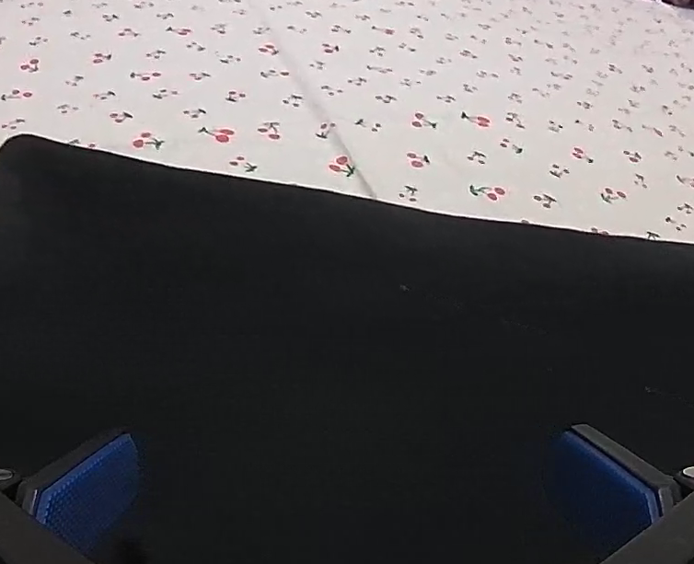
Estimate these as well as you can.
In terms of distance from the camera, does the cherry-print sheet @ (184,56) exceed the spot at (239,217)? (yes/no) yes
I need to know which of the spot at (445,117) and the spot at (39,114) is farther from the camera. the spot at (445,117)
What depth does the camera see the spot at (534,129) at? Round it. 40 centimetres
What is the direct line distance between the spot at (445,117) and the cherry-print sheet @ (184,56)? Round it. 17 centimetres
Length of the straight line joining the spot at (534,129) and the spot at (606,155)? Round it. 5 centimetres
